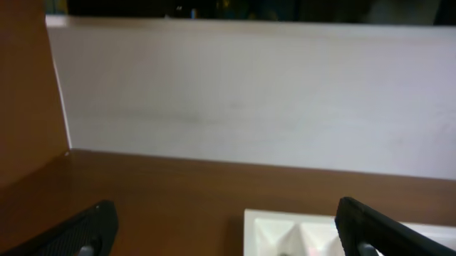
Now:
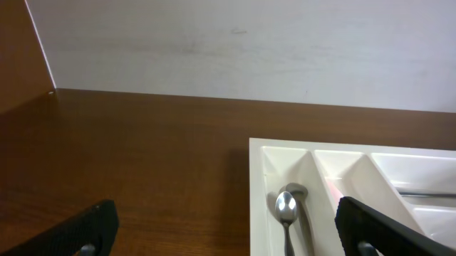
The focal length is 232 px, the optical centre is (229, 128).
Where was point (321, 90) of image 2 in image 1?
[311, 156]
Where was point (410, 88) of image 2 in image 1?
[390, 156]
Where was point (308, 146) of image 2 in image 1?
[296, 219]
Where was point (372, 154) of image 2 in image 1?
hidden
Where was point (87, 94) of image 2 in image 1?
[99, 155]
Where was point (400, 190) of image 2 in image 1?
out of view
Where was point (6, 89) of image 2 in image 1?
[30, 153]
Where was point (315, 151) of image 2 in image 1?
[303, 224]
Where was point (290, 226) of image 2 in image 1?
out of view
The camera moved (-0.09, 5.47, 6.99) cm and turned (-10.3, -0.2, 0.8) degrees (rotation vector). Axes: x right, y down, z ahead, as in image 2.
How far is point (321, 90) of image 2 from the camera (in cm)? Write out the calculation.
Same point in image 1: (311, 156)
Lens distortion: small
Without the rotation = (311, 156) rotated by (10.3, 0.2, -0.8) degrees = (312, 113)
Parallax in y = 113 - 90 = 23 px
Pixels from centre = 113 - 128 = -15 px
Depth = (focal length * move down - pixels from centre * move ahead) / parallax = (232 * 5.47 - (-15) * 6.99) / 23 = (1269.04 - (-104.85)) / 23 = 1373.89 / 23 = 59.7 cm
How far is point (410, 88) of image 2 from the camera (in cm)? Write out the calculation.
Same point in image 1: (390, 156)
Lens distortion: small
Without the rotation = (390, 156) rotated by (10.3, 0.2, -0.8) degrees = (391, 112)
Parallax in y = 112 - 88 = 24 px
Pixels from centre = 112 - 128 = -16 px
Depth = (focal length * move down - pixels from centre * move ahead) / parallax = (232 * 5.47 - (-16) * 6.99) / 24 = (1269.04 - (-111.84)) / 24 = 1380.88 / 24 = 57.5 cm
